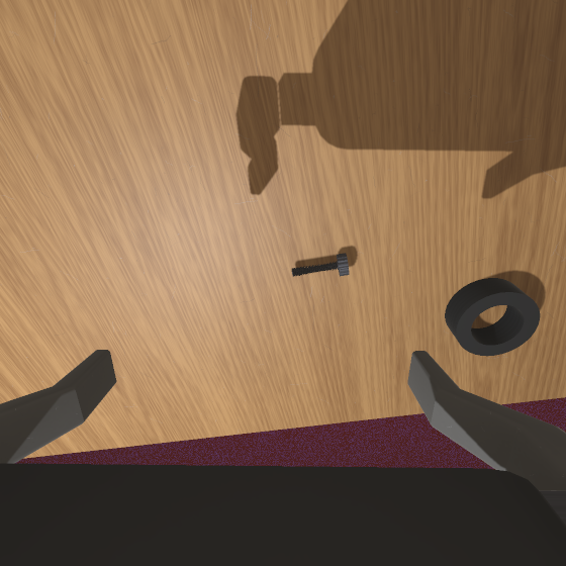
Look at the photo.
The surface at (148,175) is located 0.143 m from the end effector's fingertips.
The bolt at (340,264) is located 0.104 m from the end effector's fingertips.
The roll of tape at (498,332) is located 0.191 m from the end effector's fingertips.
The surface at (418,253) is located 0.142 m from the end effector's fingertips.
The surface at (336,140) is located 0.132 m from the end effector's fingertips.
